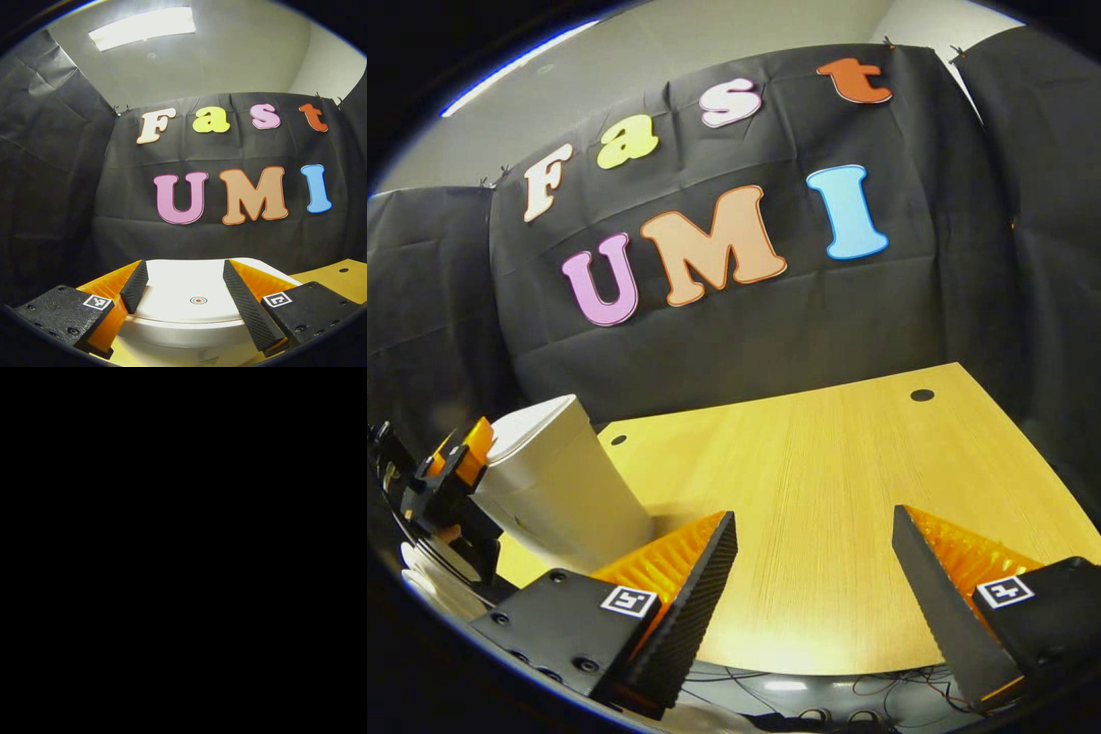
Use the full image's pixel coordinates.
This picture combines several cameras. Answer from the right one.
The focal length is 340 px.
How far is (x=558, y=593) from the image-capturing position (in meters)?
0.065

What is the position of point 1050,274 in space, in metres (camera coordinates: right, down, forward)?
(0.778, -0.312, 0.541)

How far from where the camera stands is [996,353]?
735 mm

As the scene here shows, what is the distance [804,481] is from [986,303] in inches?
28.70

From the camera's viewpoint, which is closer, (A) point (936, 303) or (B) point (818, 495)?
(B) point (818, 495)

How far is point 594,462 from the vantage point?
0.406 meters

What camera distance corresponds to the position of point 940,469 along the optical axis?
0.389 metres

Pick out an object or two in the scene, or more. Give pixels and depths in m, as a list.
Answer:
- bin [559, 479]: 0.339 m

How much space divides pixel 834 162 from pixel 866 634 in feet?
3.461

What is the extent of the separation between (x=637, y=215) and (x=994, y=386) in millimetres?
1217

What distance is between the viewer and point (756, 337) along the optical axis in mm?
915

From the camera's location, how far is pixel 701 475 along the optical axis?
1.940ft

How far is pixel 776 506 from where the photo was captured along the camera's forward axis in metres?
0.442

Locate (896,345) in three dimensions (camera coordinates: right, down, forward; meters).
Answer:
(0.423, -0.071, 0.808)

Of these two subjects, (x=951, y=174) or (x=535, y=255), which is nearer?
(x=951, y=174)

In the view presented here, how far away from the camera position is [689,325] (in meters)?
0.964

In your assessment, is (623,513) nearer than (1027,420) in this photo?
Yes

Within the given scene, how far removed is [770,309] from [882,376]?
36.4cm
